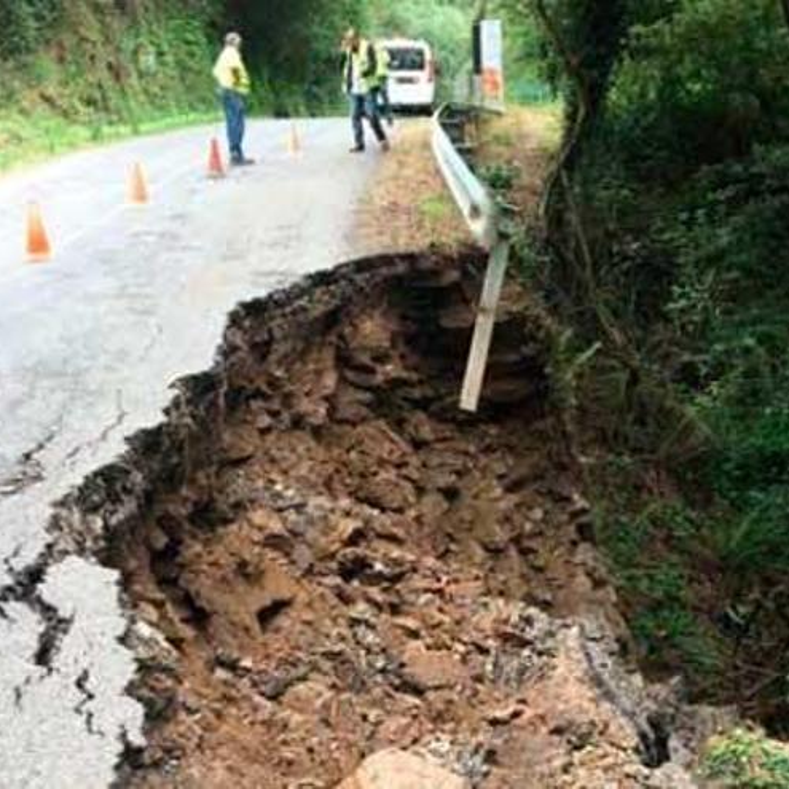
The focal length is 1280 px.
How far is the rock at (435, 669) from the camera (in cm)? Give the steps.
Edges: (399, 670), (464, 669)
Actual size ≈ 32.8 cm
Size in the image = sqrt((464 - 399)^2 + (670 - 669)^2) = 65 px
Depth = focal length * actual size / size in the image = 1280 * 32.8 / 65 = 645.9 cm
